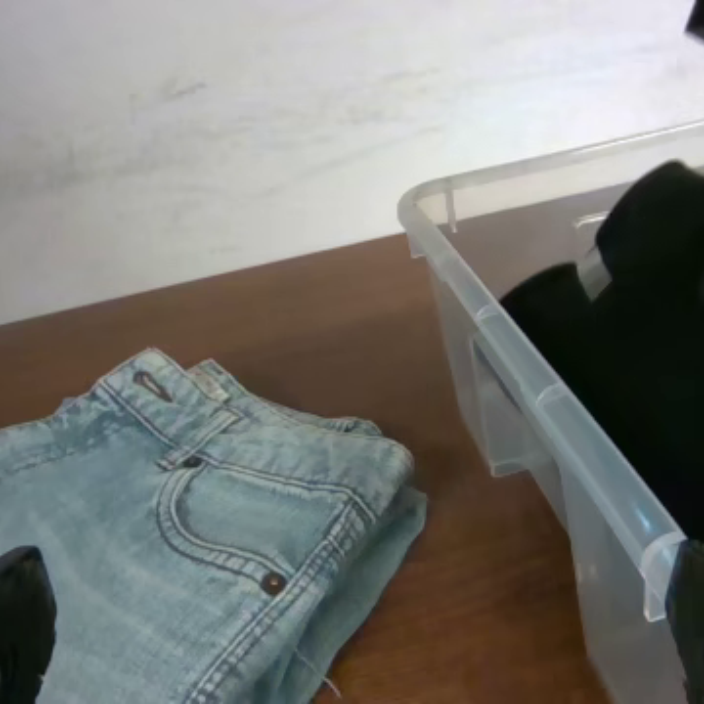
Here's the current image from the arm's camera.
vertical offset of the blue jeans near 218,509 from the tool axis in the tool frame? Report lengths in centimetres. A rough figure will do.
down by 13
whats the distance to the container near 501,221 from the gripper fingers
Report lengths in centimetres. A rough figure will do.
28
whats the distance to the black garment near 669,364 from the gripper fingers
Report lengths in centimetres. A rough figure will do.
18
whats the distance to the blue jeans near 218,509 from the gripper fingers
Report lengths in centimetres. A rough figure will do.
22
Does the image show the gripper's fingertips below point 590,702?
no
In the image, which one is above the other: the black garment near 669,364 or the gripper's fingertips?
the black garment near 669,364
